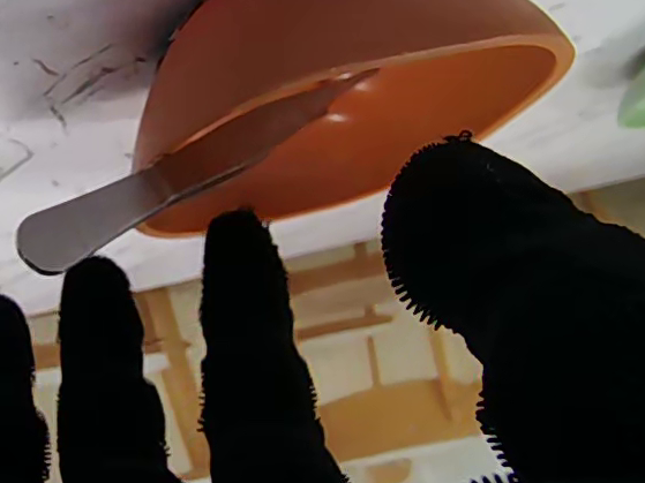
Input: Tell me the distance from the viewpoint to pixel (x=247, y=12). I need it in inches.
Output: approximately 4.8 inches
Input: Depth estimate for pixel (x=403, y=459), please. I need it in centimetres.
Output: approximately 58.3 centimetres
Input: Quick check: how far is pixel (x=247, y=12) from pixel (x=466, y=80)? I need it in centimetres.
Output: approximately 6.3 centimetres
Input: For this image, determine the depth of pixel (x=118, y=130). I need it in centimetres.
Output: approximately 18.8 centimetres
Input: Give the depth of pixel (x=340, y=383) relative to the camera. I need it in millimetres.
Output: approximately 572 millimetres
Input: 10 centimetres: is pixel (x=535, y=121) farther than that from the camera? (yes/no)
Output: yes
